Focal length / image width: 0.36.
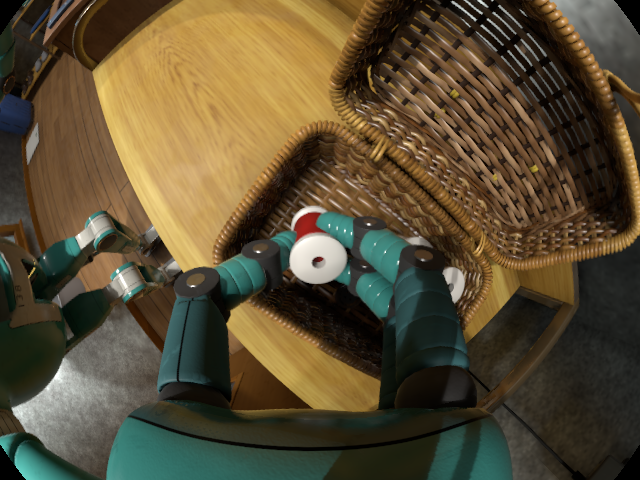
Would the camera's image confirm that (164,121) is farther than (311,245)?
Yes

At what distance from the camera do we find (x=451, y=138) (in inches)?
4.52

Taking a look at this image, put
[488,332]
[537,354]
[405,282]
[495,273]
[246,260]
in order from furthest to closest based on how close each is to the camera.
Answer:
[488,332], [495,273], [537,354], [246,260], [405,282]

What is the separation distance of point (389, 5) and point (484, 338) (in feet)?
1.13

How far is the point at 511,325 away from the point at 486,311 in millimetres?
81

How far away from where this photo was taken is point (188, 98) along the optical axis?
153 millimetres

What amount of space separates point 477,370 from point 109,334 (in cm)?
129.5

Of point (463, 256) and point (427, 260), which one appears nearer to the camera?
point (427, 260)

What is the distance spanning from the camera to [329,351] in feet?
0.43

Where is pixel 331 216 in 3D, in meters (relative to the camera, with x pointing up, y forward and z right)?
(0.012, 0.113, 0.006)

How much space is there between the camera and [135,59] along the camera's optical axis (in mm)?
139

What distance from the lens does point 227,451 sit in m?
0.02

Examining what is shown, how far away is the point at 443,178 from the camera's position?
126mm

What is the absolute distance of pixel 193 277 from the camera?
80mm

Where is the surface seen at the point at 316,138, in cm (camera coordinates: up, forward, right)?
(6.3, 13.2, -0.2)

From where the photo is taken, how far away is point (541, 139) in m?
0.07

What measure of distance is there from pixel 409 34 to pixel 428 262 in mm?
111

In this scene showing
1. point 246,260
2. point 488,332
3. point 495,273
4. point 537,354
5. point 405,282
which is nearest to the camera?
point 405,282

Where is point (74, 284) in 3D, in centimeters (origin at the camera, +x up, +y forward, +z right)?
(-28.2, 82.6, -155.9)

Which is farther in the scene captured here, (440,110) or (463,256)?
(463,256)

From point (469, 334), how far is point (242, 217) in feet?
0.80

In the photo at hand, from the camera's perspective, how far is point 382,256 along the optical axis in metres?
0.09

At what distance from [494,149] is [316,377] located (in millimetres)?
226
